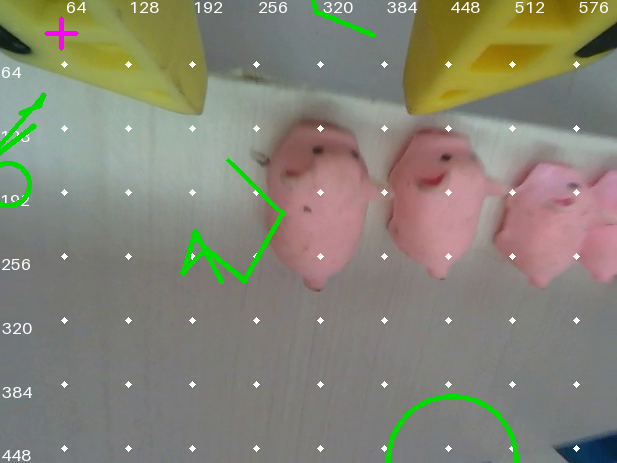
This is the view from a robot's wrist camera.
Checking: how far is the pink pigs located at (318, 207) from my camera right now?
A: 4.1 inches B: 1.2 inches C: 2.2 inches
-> A: 4.1 inches
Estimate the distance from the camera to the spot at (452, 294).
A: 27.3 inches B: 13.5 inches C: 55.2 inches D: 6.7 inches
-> D: 6.7 inches
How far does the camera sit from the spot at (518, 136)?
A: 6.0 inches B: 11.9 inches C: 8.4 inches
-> A: 6.0 inches
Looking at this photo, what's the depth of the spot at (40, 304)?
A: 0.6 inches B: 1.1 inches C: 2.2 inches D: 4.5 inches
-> D: 4.5 inches
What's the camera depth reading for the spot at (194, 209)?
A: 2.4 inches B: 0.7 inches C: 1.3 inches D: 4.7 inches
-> D: 4.7 inches
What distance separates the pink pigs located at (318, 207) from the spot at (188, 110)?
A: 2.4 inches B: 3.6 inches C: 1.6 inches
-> C: 1.6 inches
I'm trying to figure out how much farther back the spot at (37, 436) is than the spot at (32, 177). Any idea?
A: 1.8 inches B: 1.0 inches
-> B: 1.0 inches
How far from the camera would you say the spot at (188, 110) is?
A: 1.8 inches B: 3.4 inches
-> B: 3.4 inches
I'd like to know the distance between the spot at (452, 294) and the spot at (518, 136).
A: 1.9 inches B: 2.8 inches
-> B: 2.8 inches
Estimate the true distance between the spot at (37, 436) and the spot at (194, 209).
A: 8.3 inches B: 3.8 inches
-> B: 3.8 inches
